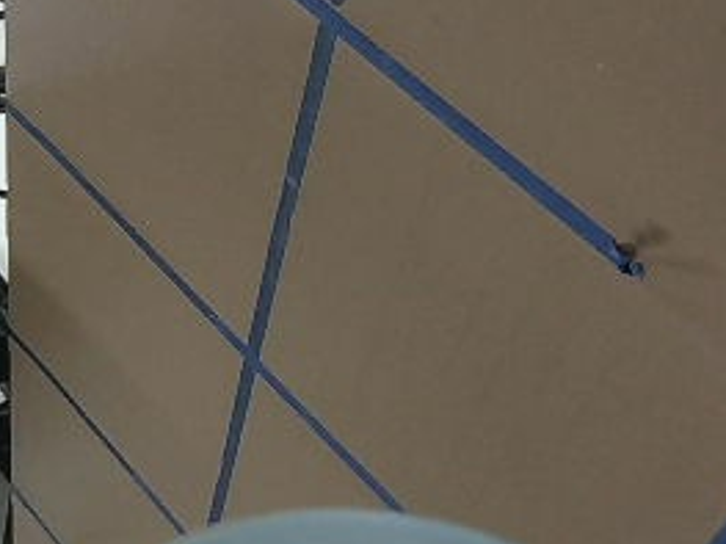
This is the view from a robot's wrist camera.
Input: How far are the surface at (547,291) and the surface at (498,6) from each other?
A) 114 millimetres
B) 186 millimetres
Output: A)
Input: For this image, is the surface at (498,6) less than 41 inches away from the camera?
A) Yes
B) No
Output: A)
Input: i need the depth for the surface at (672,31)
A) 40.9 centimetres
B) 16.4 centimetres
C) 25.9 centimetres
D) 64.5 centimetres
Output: A)
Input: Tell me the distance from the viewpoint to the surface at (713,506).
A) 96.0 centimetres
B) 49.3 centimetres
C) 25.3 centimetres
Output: B)
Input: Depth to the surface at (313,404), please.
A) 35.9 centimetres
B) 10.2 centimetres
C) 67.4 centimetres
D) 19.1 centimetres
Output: C)
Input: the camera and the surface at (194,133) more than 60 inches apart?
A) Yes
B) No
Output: B)
